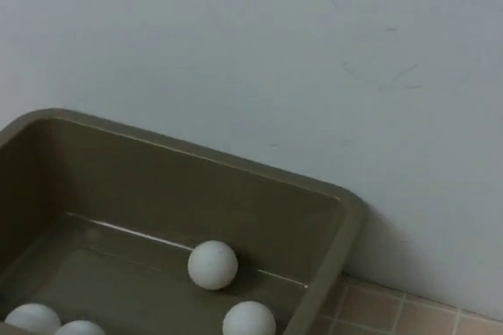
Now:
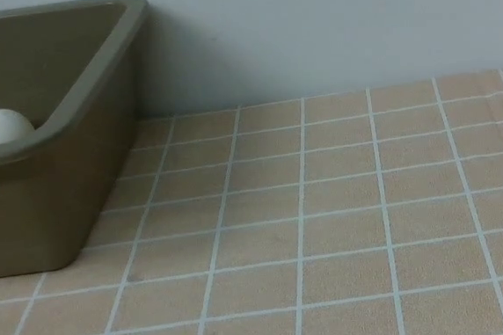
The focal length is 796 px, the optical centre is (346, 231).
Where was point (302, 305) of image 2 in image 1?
out of view
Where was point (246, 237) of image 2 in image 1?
out of view
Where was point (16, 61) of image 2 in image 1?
[240, 210]
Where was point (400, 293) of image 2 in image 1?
out of view
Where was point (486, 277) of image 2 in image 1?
out of view
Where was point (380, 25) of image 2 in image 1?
out of view
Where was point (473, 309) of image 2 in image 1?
out of view
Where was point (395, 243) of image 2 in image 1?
out of view
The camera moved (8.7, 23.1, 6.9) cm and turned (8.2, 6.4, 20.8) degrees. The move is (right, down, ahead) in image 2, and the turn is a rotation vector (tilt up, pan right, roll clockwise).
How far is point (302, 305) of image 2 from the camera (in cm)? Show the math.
Same point in image 1: out of view, so can't triangulate
Estimated depth ≈ 38.5 cm
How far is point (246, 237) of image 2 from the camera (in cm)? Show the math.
Same point in image 1: out of view, so can't triangulate
Estimated depth ≈ 44.1 cm
